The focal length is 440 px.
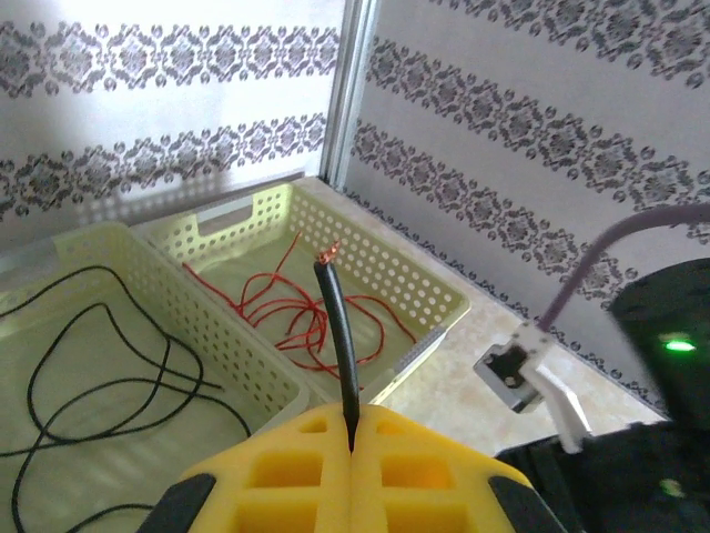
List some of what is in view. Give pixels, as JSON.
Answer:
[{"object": "red cable", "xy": [298, 317]}]

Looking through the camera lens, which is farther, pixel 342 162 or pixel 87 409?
pixel 342 162

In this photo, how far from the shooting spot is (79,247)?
0.424 metres

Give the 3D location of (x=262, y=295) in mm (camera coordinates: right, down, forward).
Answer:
(-101, 30, 518)

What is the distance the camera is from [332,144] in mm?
785

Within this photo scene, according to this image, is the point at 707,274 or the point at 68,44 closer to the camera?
the point at 707,274

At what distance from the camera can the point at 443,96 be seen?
63.0 centimetres

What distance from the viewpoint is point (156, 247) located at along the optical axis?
0.430 meters

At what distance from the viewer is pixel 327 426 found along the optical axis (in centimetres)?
8.2

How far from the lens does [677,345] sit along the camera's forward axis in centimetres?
18.3

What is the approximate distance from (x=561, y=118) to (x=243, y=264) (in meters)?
0.433

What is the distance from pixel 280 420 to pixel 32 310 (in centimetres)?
27.5

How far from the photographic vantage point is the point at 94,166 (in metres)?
0.530

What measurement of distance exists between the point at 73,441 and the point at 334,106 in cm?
61.3

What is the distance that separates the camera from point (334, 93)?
736 millimetres

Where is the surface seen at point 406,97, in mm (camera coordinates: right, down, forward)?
(91, -268, 674)

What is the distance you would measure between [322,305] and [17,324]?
0.303m

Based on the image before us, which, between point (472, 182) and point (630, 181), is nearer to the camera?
point (630, 181)
